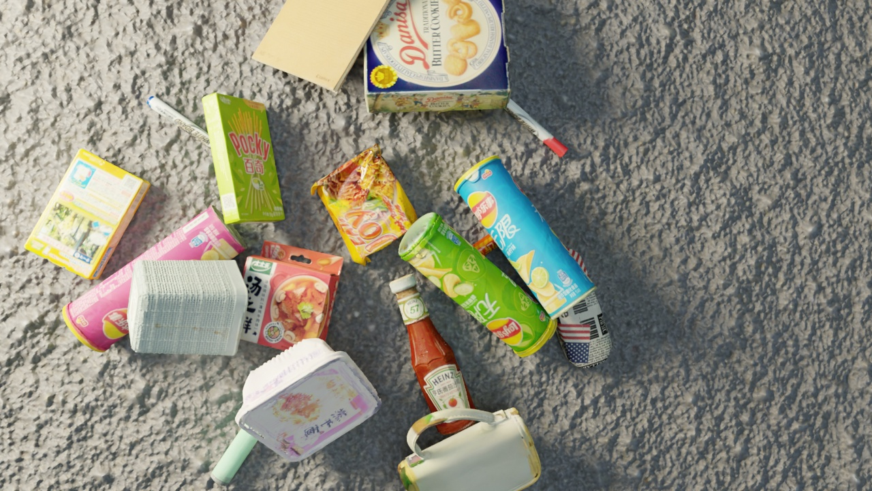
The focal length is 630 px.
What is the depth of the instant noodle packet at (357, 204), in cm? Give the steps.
Edge pixels: (341, 165), (390, 244)
Real size across the line of sight ~ 12.0 cm
Size in the image = sqrt((390 - 341)**2 + (244 - 165)**2) = 93 px
Distance from the camera = focal length * real size / size in the image = 630 * 12.0 / 93 = 81.3 cm
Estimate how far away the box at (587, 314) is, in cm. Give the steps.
Edge pixels: (568, 248), (605, 359)
Real size across the line of sight ~ 15.6 cm
Size in the image = sqrt((605 - 568)**2 + (359 - 248)**2) = 117 px
Distance from the camera = focal length * real size / size in the image = 630 * 15.6 / 117 = 84.0 cm
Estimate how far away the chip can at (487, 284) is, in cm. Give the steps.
Edge pixels: (410, 227), (543, 345)
Real size across the line of sight ~ 22.4 cm
Size in the image = sqrt((543 - 410)**2 + (345 - 227)**2) = 178 px
Distance from the camera = focal length * real size / size in the image = 630 * 22.4 / 178 = 79.3 cm
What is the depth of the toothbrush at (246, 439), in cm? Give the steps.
Edge pixels: (287, 349), (219, 484)
Real size across the line of sight ~ 19.1 cm
Size in the image = sqrt((287 - 219)**2 + (484 - 349)**2) = 151 px
Distance from the camera = focal length * real size / size in the image = 630 * 19.1 / 151 = 79.7 cm
